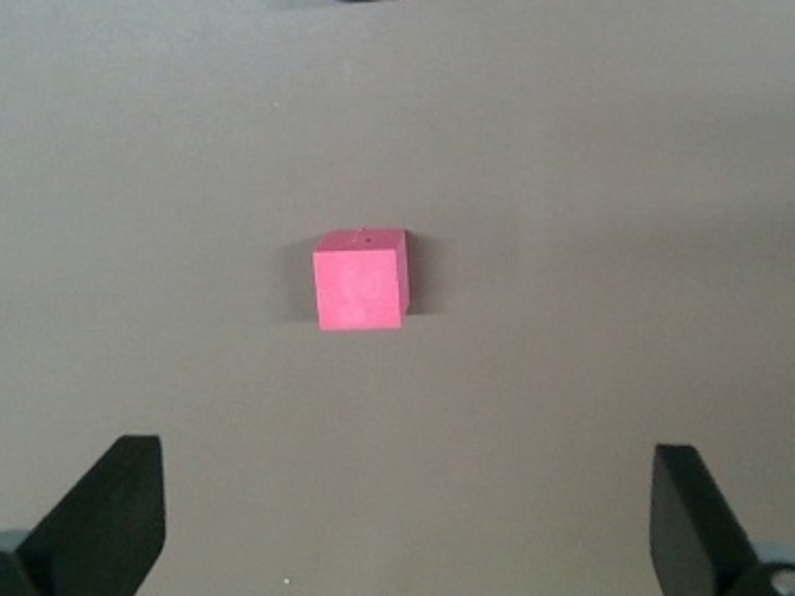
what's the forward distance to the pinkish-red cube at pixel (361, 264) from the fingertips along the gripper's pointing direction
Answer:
Still 42.9 centimeters.
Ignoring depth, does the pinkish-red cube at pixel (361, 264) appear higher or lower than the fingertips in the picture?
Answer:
The pinkish-red cube at pixel (361, 264) is higher in the picture.
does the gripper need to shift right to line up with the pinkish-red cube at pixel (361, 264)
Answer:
No
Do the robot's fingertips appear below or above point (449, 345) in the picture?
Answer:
In the picture, the robot's fingertips are below point (449, 345).
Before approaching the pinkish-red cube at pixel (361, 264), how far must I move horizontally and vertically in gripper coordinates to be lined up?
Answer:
The gripper should go 6.2 centimeters to the left and 3.9 centimeters down.
